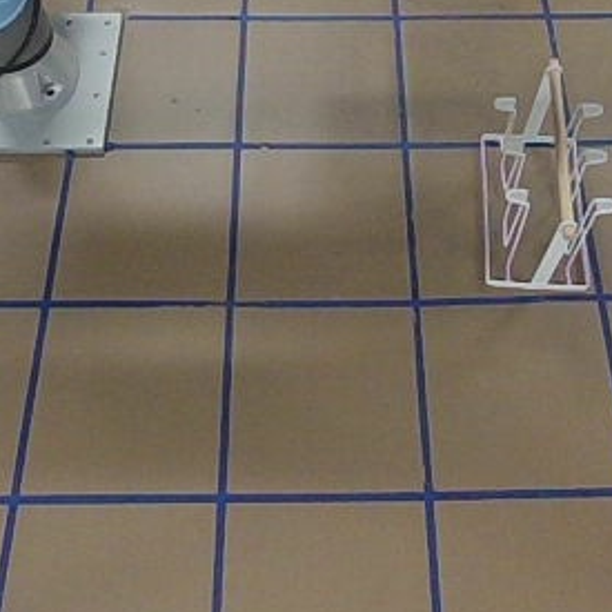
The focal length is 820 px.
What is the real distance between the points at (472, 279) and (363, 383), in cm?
20.1
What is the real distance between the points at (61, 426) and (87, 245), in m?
0.241
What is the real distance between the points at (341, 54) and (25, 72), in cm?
46.1
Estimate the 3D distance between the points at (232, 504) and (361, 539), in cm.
15.2
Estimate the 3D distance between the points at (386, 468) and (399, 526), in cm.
6.4
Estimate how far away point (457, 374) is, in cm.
101.0
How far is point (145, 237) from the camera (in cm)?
110.9
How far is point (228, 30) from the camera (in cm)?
128.4
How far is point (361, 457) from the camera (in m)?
0.966
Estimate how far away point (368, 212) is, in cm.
112.1
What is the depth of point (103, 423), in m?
0.989
